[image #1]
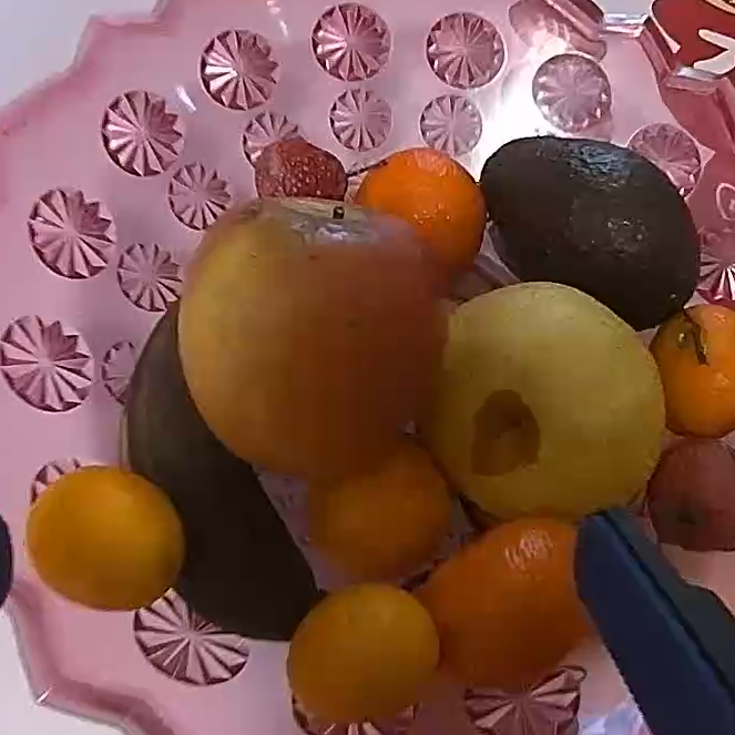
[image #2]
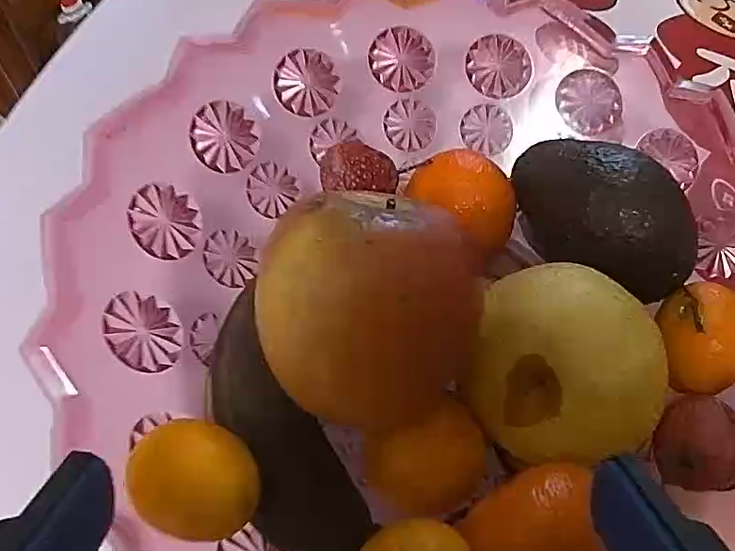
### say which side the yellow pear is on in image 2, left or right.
Right

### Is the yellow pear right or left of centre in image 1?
Right

